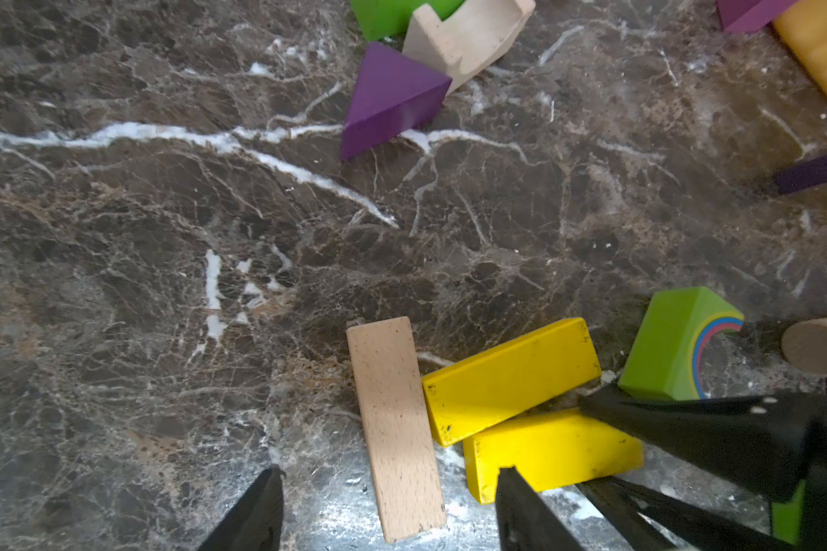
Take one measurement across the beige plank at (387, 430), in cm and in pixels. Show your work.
Physical span ≈ 2.9 cm
Opposite edges: (364, 435), (428, 423)
Span in the image = √((428 − 364)² + (435 − 423)²) = 65 px
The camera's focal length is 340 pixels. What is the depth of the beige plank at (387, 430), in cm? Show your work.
Distance = focal length × physical span ÷ span in the image = 340 × 2.9 ÷ 65 = 15.2 cm
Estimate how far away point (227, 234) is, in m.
0.16
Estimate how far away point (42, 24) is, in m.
0.15
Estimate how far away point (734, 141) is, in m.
0.22
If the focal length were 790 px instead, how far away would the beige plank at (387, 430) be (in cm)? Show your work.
Distance = focal length × physical span ÷ span in the image = 790 × 2.9 ÷ 65 = 35.2 cm
